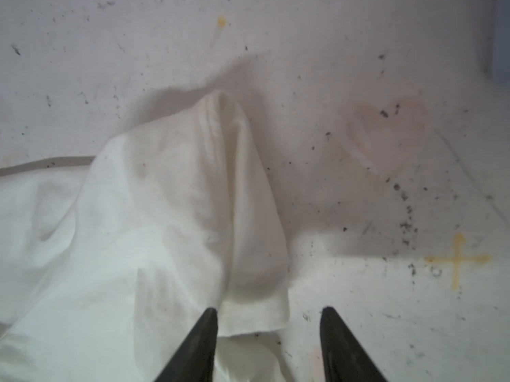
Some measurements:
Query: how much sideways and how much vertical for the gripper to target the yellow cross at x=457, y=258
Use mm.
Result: right 89, up 11
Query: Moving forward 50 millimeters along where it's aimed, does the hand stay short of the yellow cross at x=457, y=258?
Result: no
